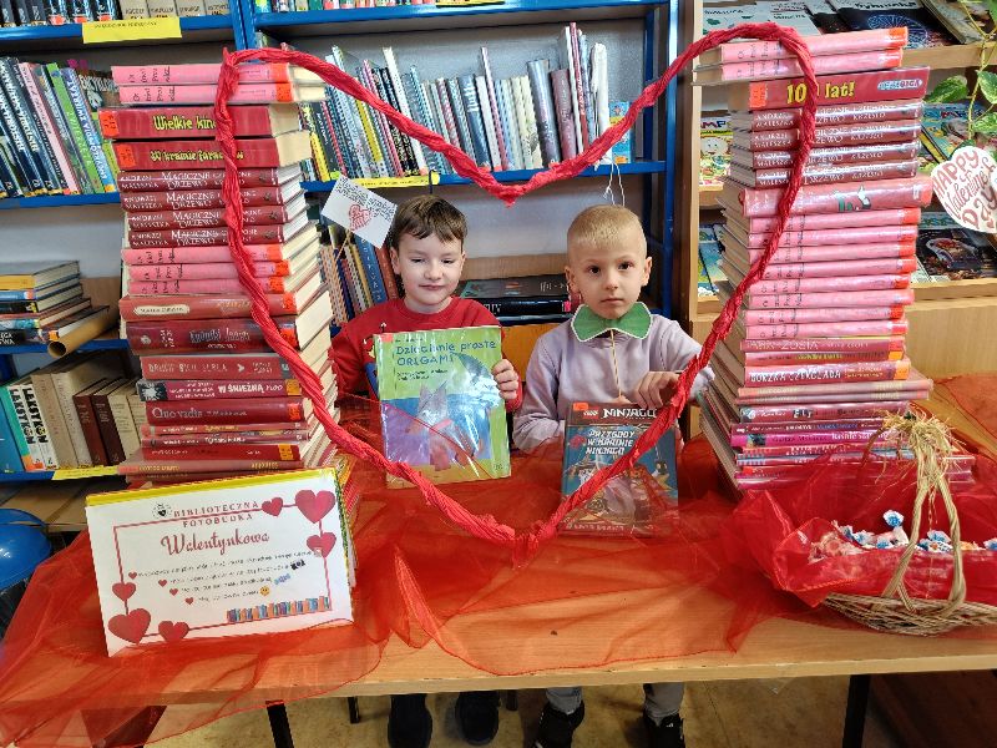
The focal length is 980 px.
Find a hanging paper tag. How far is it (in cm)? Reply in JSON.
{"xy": [131, 30], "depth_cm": 186.7}
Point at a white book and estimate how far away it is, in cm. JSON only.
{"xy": [404, 106], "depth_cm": 207.3}
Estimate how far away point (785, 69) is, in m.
1.11
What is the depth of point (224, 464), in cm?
117.7
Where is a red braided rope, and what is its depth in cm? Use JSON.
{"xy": [504, 193], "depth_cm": 112.0}
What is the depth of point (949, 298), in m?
2.08
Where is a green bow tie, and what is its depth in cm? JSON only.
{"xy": [602, 326], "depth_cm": 144.3}
